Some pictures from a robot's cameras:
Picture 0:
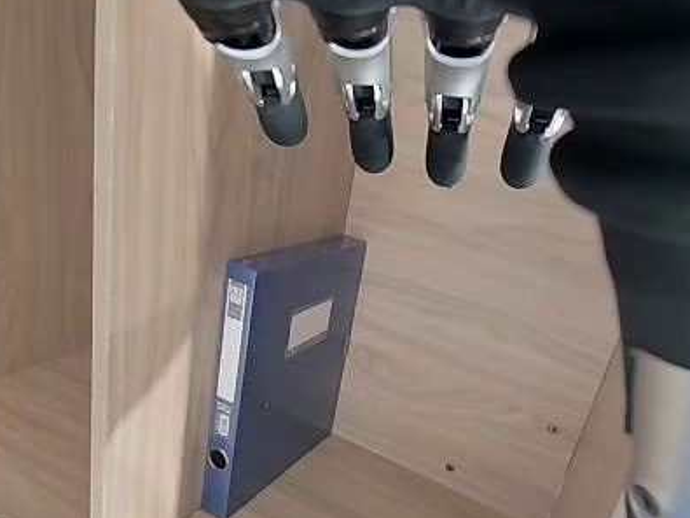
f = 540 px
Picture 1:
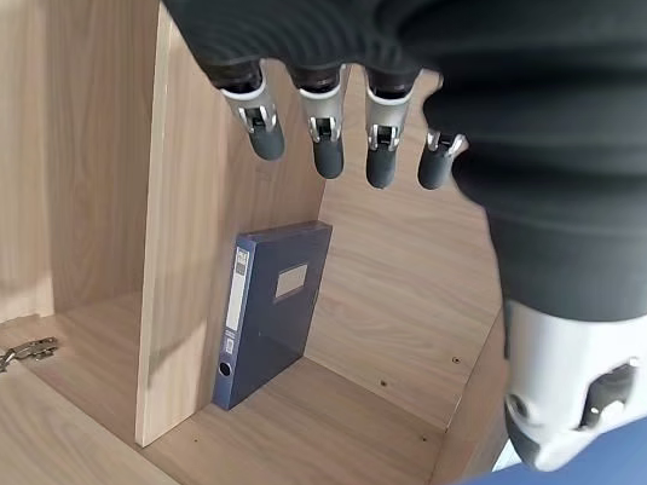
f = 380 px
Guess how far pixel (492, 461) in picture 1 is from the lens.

about 27.6 centimetres

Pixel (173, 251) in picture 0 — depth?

about 46.1 centimetres

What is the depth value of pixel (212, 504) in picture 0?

about 56.9 centimetres

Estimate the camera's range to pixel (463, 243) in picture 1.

about 58.7 centimetres

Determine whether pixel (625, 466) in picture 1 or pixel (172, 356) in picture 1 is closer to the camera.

pixel (625, 466) in picture 1

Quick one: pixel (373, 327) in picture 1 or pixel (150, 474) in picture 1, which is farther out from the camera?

pixel (373, 327) in picture 1

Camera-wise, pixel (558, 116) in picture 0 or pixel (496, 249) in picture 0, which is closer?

pixel (558, 116) in picture 0

